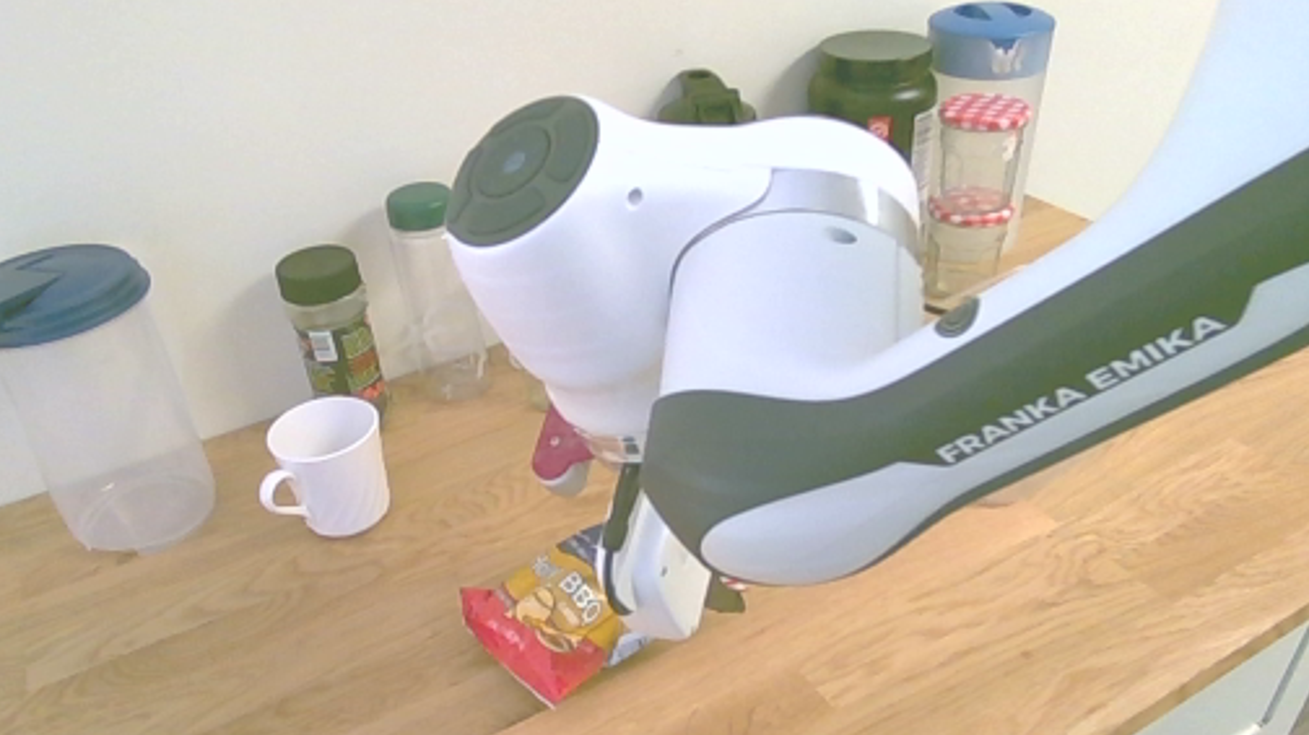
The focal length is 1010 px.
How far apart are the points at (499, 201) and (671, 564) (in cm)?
20.4
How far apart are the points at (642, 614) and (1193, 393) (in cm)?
28.9
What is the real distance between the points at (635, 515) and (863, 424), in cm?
20.1
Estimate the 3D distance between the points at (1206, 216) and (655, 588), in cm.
29.9
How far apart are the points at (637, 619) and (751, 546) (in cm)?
18.9
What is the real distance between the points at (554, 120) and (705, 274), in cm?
8.1
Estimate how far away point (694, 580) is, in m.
0.53
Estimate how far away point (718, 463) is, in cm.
32.7
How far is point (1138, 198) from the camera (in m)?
0.26
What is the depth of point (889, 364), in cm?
30.4
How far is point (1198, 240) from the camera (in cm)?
24.4
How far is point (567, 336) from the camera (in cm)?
39.4
